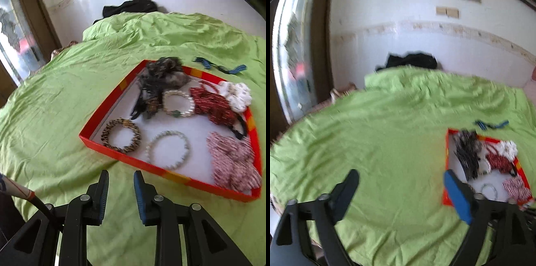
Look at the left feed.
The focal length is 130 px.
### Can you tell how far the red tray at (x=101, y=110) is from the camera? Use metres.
0.20 metres

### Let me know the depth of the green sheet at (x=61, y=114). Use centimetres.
23 centimetres

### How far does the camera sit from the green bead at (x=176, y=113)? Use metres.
0.19 metres

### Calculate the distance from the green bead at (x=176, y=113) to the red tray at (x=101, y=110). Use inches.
5 inches

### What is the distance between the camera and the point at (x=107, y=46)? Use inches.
18 inches

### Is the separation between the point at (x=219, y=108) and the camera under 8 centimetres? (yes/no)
no

